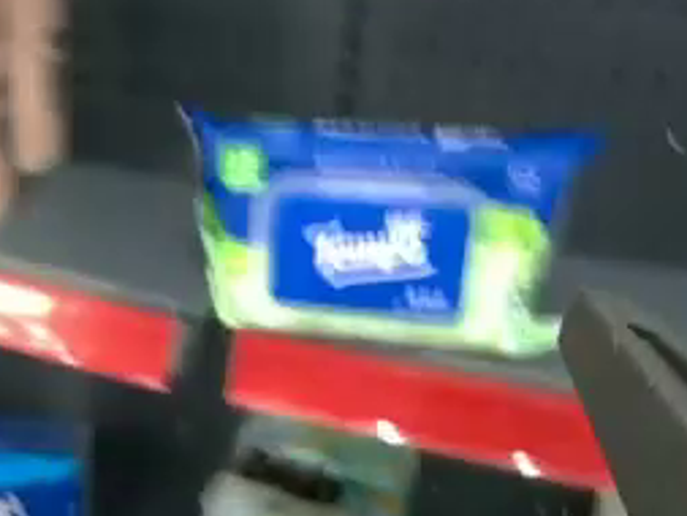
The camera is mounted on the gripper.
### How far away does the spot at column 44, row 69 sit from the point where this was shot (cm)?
About 56.3 centimetres from the camera.

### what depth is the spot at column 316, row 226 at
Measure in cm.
45.3 centimetres.

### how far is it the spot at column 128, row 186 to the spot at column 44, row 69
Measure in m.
Somewhere around 0.091 metres.

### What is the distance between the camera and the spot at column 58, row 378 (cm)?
Around 91.1 centimetres.

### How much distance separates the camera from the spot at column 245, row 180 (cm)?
Approximately 45.6 centimetres.

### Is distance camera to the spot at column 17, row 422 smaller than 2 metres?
Yes

